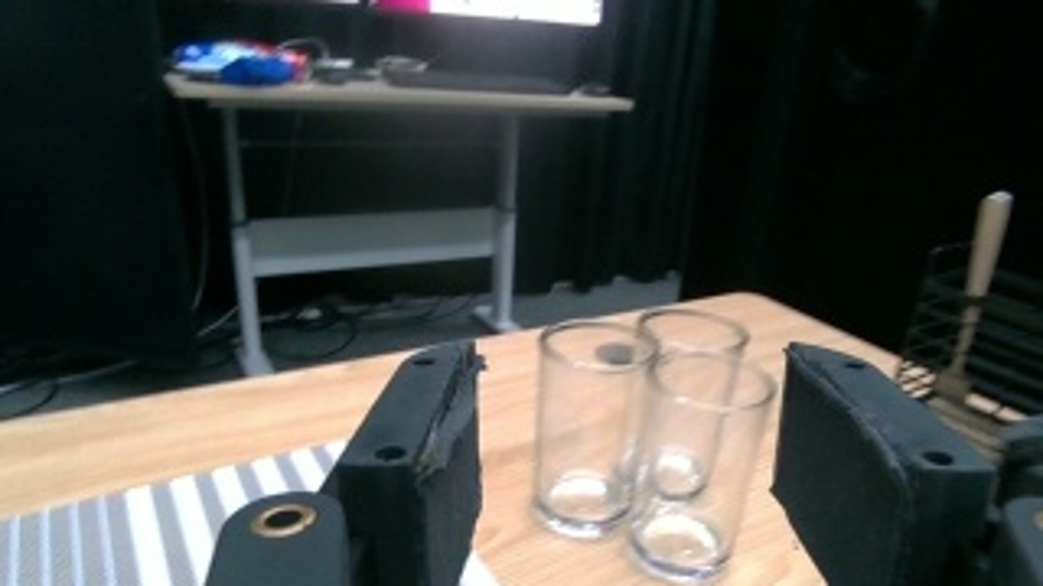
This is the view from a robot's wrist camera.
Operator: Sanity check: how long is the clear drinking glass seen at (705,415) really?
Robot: 121mm.
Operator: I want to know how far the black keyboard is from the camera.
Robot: 1603mm.
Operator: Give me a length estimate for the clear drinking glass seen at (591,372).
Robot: 119mm.
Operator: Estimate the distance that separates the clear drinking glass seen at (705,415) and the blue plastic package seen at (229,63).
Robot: 1265mm.
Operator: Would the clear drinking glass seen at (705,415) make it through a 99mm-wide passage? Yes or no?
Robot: Yes.
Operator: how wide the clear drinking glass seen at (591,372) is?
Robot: 49mm.
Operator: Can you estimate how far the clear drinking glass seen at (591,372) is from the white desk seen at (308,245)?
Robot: 1686mm.
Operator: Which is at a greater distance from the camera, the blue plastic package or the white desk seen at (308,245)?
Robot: The white desk.
